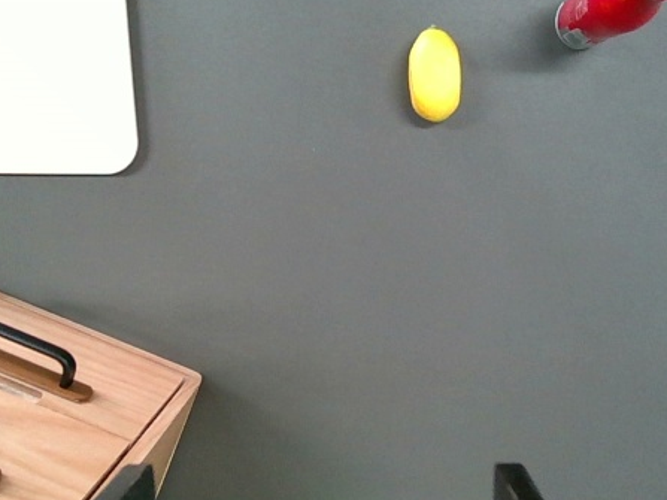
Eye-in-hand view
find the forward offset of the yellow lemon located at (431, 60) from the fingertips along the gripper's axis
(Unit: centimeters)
39.4 cm

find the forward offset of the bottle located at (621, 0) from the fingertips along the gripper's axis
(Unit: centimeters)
30.2 cm

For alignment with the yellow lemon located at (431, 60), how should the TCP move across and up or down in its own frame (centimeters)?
7.8 cm right and 20.1 cm up

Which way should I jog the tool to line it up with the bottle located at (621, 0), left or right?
right

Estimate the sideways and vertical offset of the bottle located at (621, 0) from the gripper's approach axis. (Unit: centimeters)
20.7 cm right and 22.3 cm up

